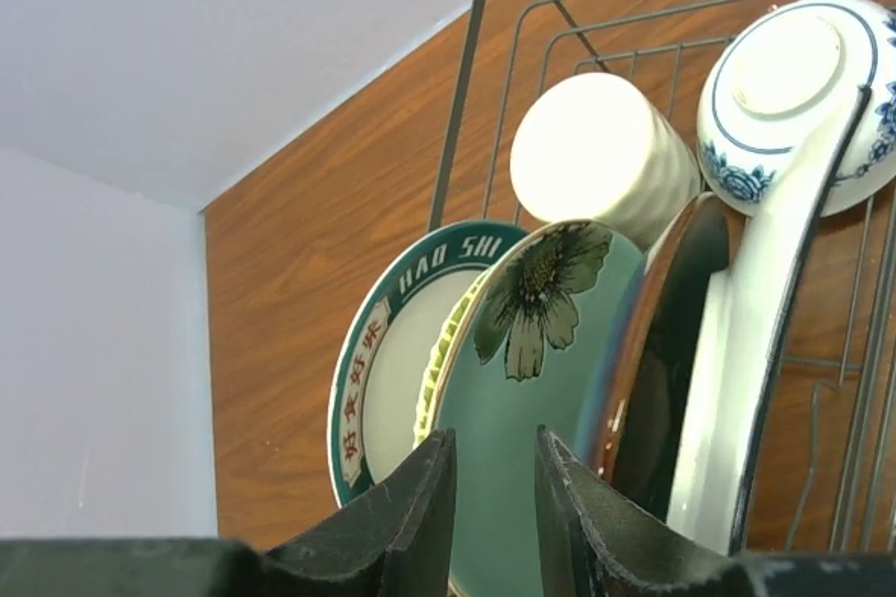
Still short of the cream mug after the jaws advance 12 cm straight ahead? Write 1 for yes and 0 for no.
1
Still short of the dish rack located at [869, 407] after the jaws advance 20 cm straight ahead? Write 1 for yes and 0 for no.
0
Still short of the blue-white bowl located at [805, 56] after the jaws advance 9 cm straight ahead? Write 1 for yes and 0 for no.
1
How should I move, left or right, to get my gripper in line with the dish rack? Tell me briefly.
Right, I think.
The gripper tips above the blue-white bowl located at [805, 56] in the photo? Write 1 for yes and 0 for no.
0.
